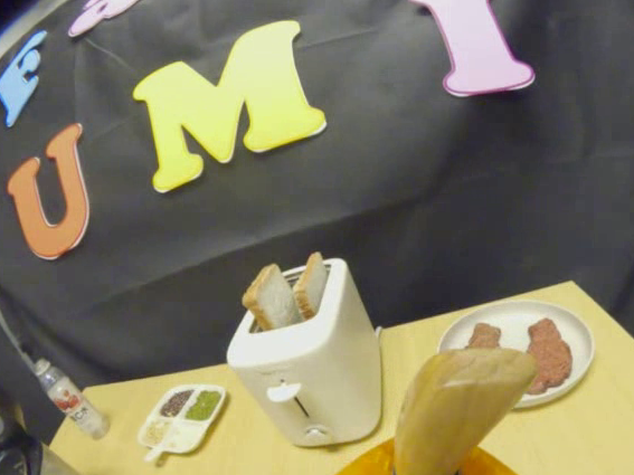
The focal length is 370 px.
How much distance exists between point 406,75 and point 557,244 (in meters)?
0.488

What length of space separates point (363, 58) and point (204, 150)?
355 mm

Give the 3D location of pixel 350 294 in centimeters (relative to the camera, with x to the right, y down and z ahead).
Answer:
(4.1, 8.1, 44.5)

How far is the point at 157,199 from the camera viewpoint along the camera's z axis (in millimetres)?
702

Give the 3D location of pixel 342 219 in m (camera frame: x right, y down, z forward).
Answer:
(0.047, -0.038, 0.675)

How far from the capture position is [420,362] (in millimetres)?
444

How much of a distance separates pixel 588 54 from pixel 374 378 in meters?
0.808

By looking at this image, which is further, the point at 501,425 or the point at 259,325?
the point at 259,325

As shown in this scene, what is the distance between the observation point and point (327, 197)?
67.0 centimetres

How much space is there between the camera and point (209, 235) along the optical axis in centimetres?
71.1

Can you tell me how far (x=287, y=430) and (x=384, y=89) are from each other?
62.8 cm

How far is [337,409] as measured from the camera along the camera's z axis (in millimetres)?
337

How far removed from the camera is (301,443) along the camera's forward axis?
1.173ft

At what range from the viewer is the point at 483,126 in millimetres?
594

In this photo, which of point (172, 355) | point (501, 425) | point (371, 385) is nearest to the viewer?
point (501, 425)

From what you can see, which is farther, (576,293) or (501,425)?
(576,293)

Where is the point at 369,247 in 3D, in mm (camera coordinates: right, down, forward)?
(99, 22, 681)

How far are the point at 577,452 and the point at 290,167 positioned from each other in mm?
655

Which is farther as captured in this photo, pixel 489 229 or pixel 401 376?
pixel 489 229

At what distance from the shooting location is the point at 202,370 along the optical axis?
2.109 feet

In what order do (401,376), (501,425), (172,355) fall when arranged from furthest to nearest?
(172,355) → (401,376) → (501,425)

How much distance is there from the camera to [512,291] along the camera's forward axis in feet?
2.149

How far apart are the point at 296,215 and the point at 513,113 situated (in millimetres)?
466
